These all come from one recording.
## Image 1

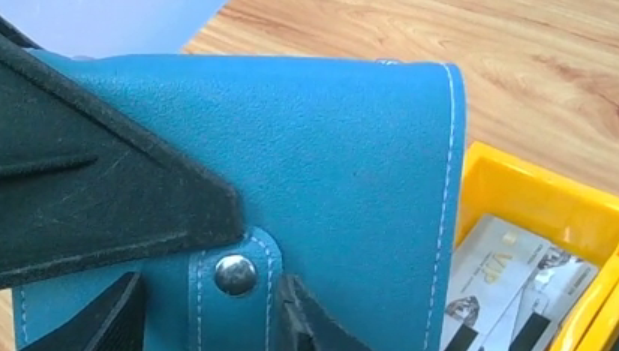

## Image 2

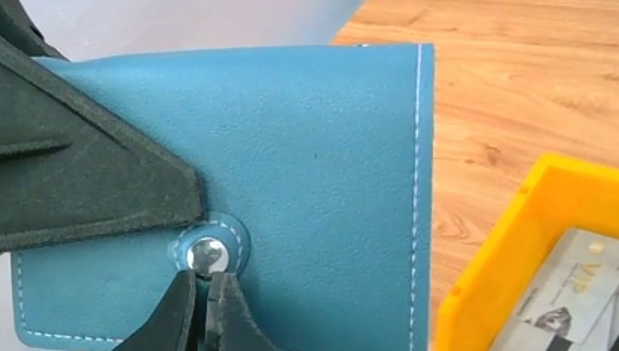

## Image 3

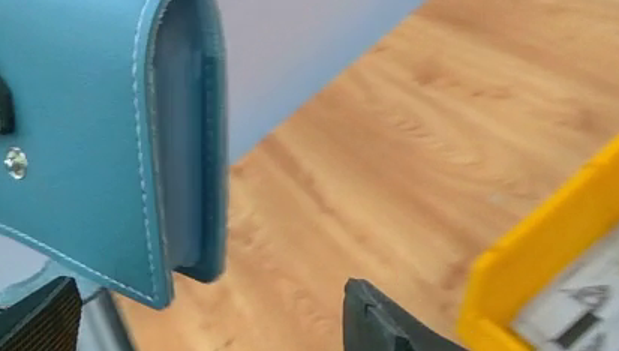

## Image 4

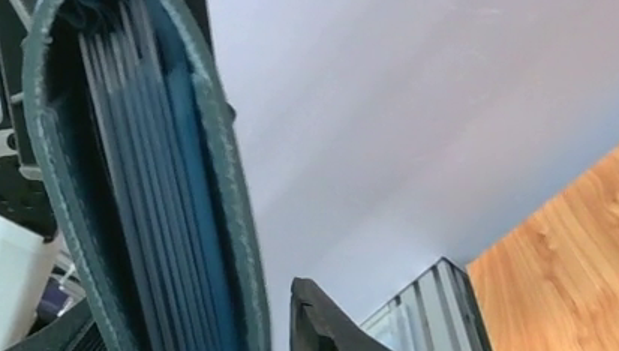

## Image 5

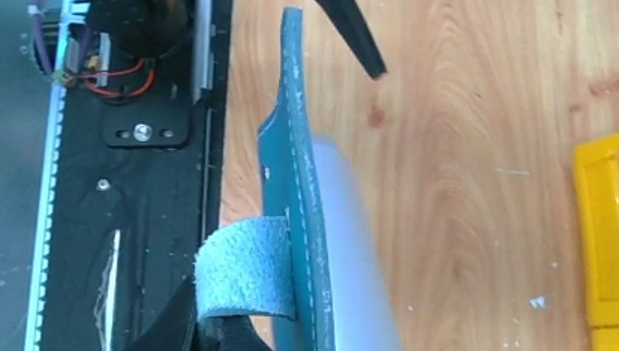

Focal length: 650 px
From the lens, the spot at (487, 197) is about 48 centimeters away.
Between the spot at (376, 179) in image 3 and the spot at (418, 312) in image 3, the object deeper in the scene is the spot at (376, 179) in image 3.
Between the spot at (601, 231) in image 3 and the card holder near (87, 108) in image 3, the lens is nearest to the card holder near (87, 108) in image 3.
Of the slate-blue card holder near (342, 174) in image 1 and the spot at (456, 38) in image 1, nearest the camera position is the slate-blue card holder near (342, 174) in image 1.
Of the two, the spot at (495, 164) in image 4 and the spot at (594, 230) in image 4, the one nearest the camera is the spot at (594, 230) in image 4.
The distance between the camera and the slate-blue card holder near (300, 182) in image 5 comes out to 14 centimeters.
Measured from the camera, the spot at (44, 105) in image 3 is 14 centimeters away.
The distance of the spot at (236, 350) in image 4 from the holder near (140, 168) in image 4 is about 3 centimeters.
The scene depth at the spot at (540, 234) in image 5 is 47 centimeters.
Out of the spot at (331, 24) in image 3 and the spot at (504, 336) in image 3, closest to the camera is the spot at (504, 336) in image 3.
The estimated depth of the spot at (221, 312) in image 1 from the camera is 15 centimeters.
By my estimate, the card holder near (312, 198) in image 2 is 14 centimeters from the camera.
